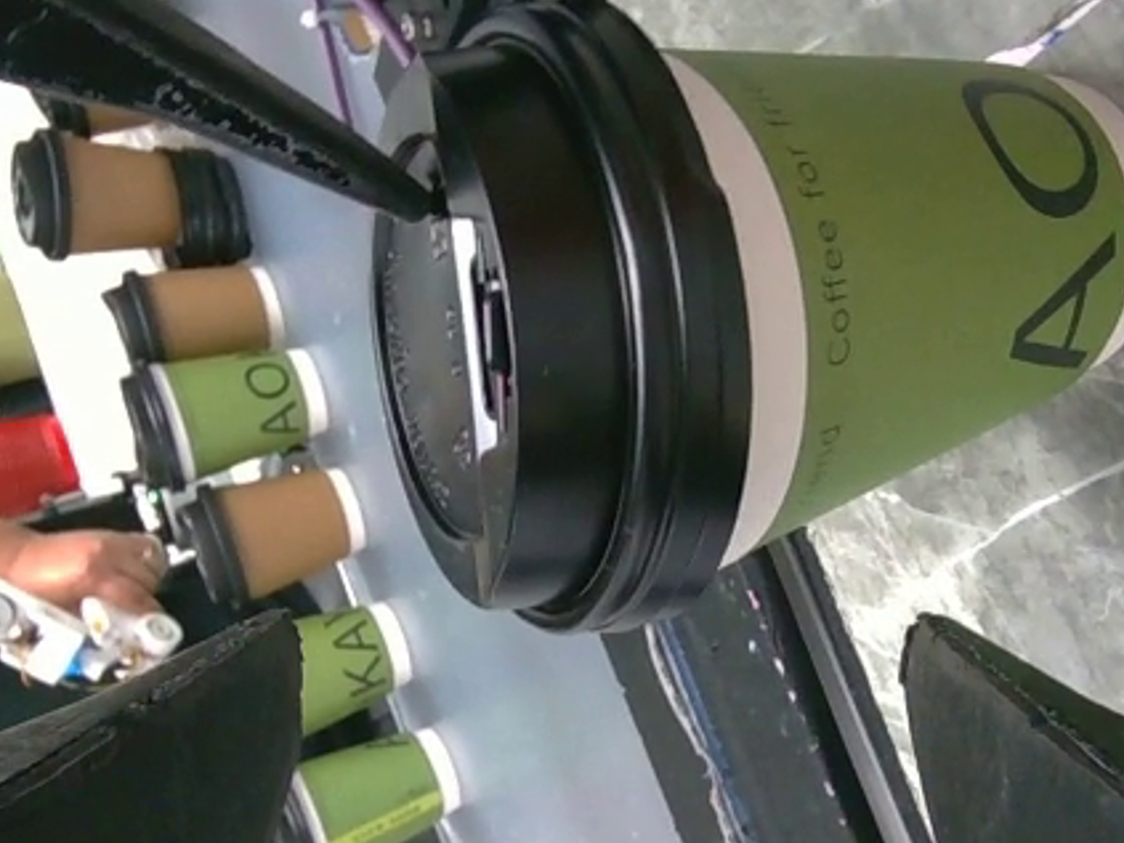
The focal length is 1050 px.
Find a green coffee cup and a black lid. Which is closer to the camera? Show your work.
Green coffee cup: pixel (352, 647), depth ≈ 70.4 cm
Black lid: pixel (559, 320), depth ≈ 11.6 cm
Compare the depths: 11.6 < 70.4
Answer: black lid
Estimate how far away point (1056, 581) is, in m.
0.230
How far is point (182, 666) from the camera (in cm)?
12.1
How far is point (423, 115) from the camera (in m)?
0.136
